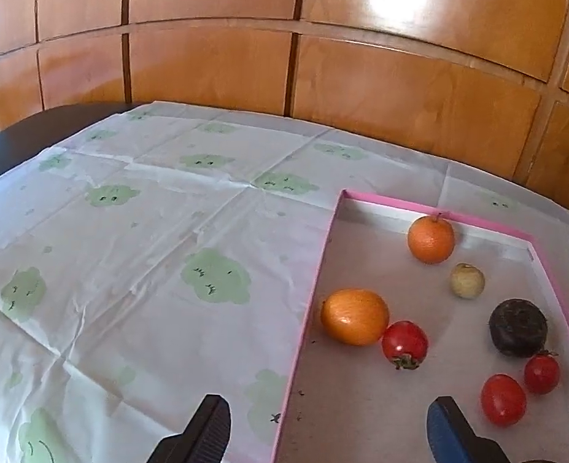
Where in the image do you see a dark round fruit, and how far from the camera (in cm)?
(517, 327), 20.8 cm

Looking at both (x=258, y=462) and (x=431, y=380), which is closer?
(x=258, y=462)

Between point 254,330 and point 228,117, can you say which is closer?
point 254,330

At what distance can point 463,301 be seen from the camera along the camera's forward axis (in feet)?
0.850

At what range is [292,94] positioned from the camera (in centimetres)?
60.4

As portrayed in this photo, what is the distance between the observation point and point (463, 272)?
0.256 metres

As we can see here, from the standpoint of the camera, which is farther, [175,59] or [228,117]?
[175,59]

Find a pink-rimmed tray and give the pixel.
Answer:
[391,456]

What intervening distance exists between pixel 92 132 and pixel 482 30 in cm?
60.7

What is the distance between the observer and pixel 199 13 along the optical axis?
58.8 cm

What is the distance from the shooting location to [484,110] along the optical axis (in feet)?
1.569

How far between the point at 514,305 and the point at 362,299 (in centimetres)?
11.7

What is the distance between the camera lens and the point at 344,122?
0.587m

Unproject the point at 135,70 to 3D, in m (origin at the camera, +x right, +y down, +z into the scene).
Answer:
(-0.315, -0.349, 0.703)

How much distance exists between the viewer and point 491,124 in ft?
1.581

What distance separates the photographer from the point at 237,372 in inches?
8.12

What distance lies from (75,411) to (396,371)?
0.192 metres

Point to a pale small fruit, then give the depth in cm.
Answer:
[466, 279], 25.3 cm

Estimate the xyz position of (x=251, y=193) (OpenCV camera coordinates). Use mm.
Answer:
(-33, -39, 379)

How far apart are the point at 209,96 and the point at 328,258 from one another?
499mm
